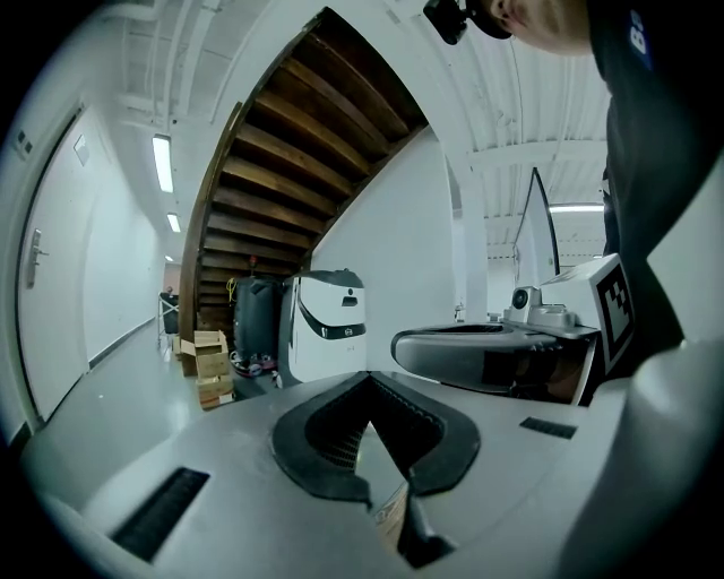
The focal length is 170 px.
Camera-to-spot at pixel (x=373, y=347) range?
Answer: 1.50 m
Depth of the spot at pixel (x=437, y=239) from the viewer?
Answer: 1.24 m
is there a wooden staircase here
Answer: yes
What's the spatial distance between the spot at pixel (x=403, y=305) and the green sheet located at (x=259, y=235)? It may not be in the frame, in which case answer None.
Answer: None
